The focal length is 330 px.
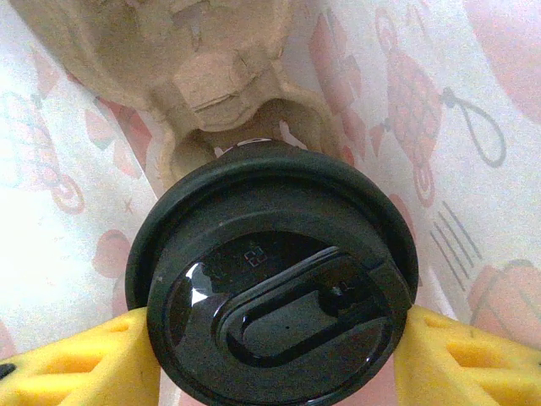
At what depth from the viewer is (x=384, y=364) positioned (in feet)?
0.276

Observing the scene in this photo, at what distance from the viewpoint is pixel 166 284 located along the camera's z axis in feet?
0.268

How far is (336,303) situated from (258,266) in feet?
0.074

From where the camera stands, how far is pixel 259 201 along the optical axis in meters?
0.081

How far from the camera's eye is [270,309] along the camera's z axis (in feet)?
0.277

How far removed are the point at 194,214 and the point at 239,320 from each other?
30 mm

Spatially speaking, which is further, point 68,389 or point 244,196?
point 244,196

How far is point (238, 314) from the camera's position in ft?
0.276

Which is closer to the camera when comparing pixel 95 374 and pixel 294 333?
pixel 95 374

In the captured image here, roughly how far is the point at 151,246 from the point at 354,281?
0.189ft

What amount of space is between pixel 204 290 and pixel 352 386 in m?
0.052

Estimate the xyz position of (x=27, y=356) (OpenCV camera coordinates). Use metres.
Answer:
(-0.050, 0.032, 0.068)

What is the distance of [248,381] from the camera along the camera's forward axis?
0.302ft

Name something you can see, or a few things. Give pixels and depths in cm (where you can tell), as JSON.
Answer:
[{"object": "coffee", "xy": [270, 314], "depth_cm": 8.5}, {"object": "brown pulp carrier", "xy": [211, 76]}]

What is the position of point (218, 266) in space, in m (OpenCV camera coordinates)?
(-0.013, 0.016, 0.081)

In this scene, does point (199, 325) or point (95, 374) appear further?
point (199, 325)

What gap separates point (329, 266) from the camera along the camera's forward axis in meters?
0.081

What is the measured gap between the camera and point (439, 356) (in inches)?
2.54
